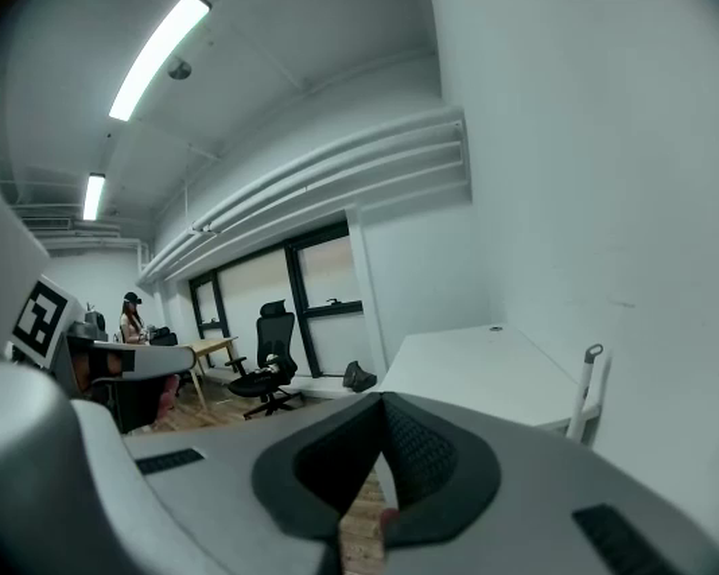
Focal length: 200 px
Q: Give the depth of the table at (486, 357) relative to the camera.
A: Approximately 0.682 meters.
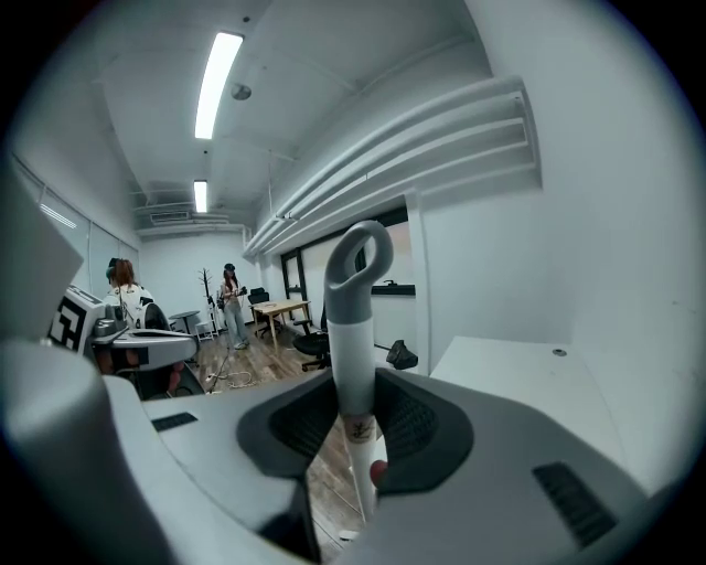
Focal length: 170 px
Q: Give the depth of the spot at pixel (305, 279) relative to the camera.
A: Approximately 3.549 meters.
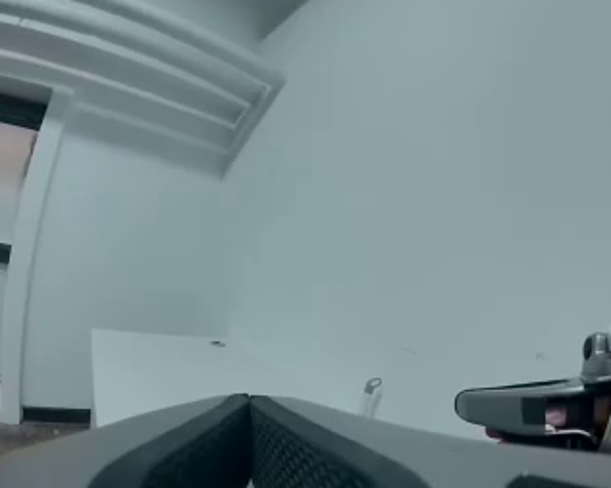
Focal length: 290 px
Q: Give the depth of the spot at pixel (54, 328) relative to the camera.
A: Approximately 1.149 meters.
